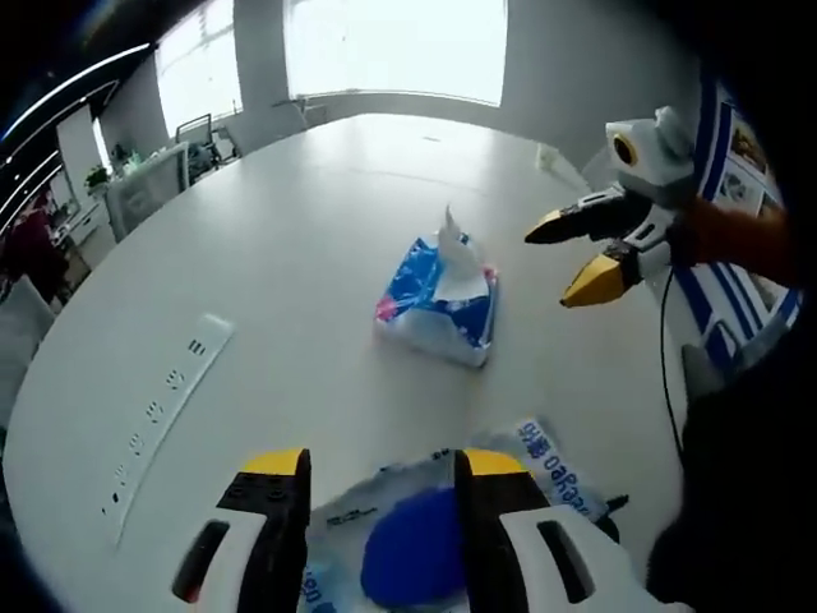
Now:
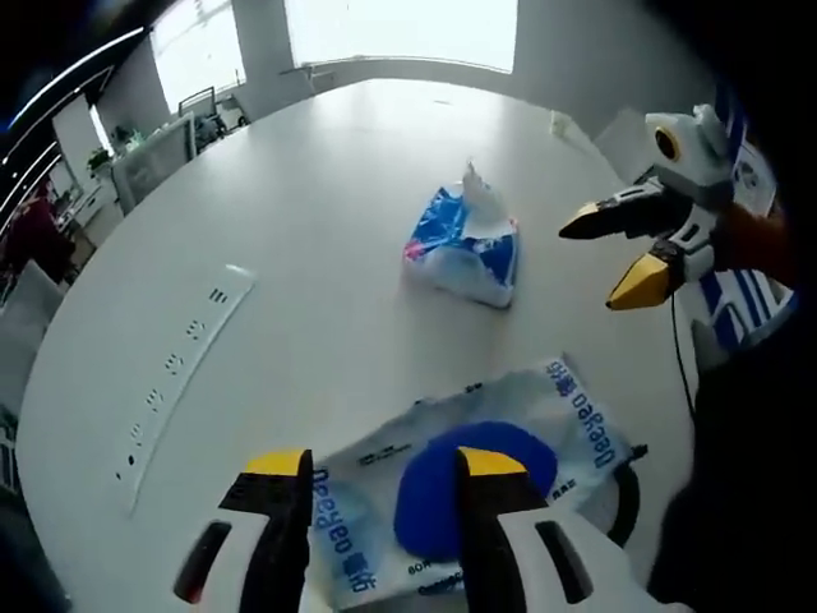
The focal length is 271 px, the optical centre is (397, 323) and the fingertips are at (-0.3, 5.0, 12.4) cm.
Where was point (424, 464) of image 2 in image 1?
[391, 525]
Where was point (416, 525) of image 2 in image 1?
[384, 580]
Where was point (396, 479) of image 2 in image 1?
[363, 539]
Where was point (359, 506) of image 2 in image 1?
[327, 561]
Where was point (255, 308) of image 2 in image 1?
[233, 361]
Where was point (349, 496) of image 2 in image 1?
[319, 551]
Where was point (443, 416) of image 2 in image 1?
[409, 482]
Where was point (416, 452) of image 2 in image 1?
[382, 515]
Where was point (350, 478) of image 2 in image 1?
[321, 534]
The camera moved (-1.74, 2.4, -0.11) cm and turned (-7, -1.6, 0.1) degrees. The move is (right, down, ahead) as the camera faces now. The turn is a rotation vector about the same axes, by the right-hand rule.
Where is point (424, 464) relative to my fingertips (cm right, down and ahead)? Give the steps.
Same point in image 1: (391, 525)
Lens distortion: too large to triangulate
Depth ~ 15.3 cm
Right of the camera ~ 1.7 cm
Down from the camera ~ 8.9 cm
Offset = (right, down, depth) - fingertips = (1.7, 8.9, 15.3) - (-0.3, 5.0, 12.4) = (2.0, 3.9, 2.9) cm
Between the fingers? no
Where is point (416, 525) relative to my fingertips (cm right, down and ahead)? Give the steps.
Same point in image 1: (384, 580)
Lens distortion: too large to triangulate
Depth ~ 13.2 cm
Right of the camera ~ 1.2 cm
Down from the camera ~ 12.4 cm
Offset = (right, down, depth) - fingertips = (1.2, 12.4, 13.2) - (-0.3, 5.0, 12.4) = (1.5, 7.4, 0.8) cm
Between the fingers? no
